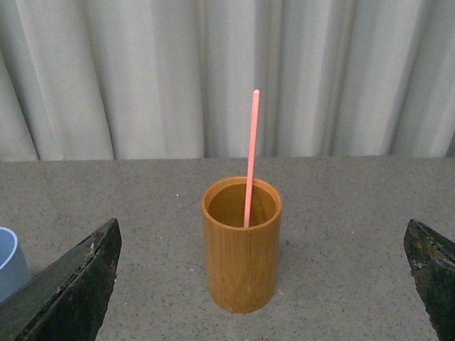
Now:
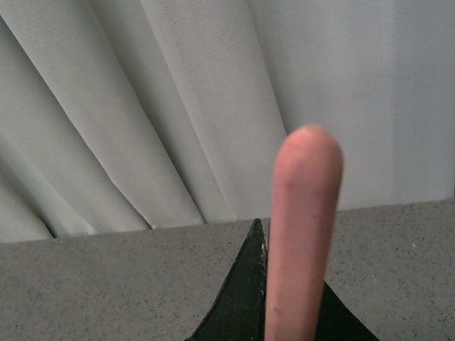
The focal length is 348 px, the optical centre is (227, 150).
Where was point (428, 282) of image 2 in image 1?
[164, 191]
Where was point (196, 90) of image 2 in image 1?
[41, 52]
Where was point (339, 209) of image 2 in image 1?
[132, 158]
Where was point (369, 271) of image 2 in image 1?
[135, 187]
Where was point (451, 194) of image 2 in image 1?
[200, 156]
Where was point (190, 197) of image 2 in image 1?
[29, 138]
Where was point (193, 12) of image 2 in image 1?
[45, 5]
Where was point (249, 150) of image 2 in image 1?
[73, 102]
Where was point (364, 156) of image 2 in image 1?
[147, 120]
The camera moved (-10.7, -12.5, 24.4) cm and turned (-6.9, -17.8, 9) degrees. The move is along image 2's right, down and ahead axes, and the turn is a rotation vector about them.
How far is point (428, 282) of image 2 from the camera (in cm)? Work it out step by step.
Match in image 1: (164, 191)
Lens distortion: small
Corrected for the turn = (164, 191) rotated by (6.9, 17.8, -9) degrees = (277, 149)
Shift in x = 277 - 428 = -151 px
Pixels from centre = 277 - 227 = 50 px
Depth = (focal length * move right - pixels from centre * move ahead) / shift = (348 * (-10.7) - 50 * 24.4) / (-151) = (-3723.6 - 1220) / (-151) = -4943.6 / (-151) = 32.7 cm
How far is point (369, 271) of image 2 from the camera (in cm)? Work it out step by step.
Match in image 1: (135, 187)
Lens distortion: small
Corrected for the turn = (135, 187) rotated by (6.9, 17.8, -9) degrees = (248, 149)
Shift in y = 149 - 271 = -122 px
Pixels from centre = 149 - 150 = -1 px
Depth = (focal length * move down - pixels from centre * move ahead) / shift = (348 * (-12.5) - (-1) * 24.4) / (-122) = (-4350 - (-24.4)) / (-122) = -4325.6 / (-122) = 35.5 cm
